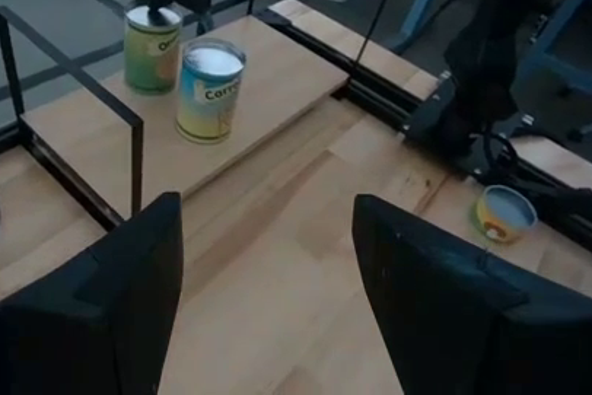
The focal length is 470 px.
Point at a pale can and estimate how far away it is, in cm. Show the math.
Pixel: (152, 28)
Edges: (150, 92), (153, 12)
Apparent size = √((153 − 150)² + (92 − 12)²) = 80 px
Physical size ≈ 9.7 cm
Depth = focal length × physical size / apparent size = 470 × 9.7 / 80 = 57.0 cm
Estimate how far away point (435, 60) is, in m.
2.470
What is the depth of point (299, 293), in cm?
47.7
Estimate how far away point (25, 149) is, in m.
0.551
